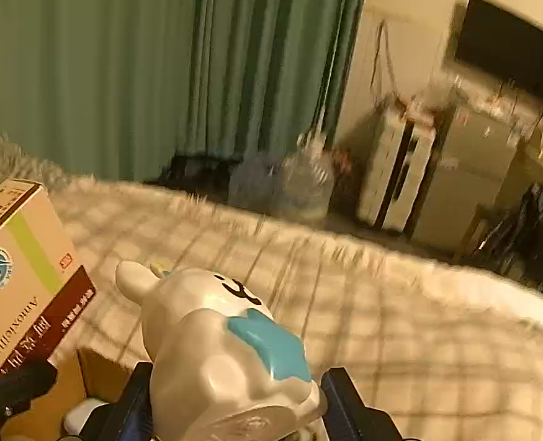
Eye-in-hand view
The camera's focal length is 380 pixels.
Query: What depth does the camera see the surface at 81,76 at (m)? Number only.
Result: 1.23
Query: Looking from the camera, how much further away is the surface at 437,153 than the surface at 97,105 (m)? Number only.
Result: 0.43
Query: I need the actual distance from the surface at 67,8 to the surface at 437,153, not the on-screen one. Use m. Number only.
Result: 1.75
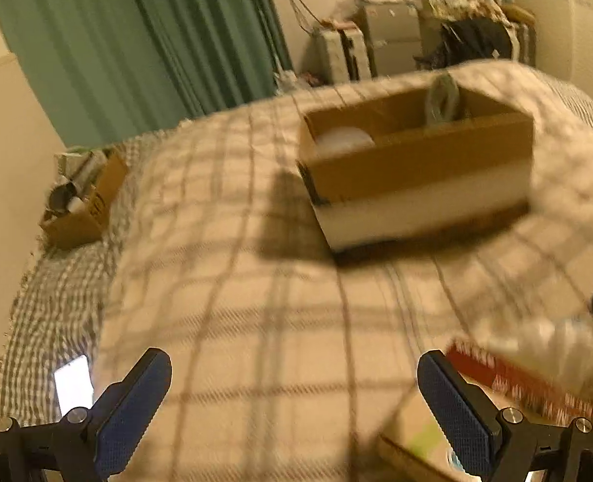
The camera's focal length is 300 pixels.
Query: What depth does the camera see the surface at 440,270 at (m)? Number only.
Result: 0.25
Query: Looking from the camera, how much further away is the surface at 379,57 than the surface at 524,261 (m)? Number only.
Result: 1.58
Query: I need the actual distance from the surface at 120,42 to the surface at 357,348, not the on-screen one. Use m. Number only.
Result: 1.96
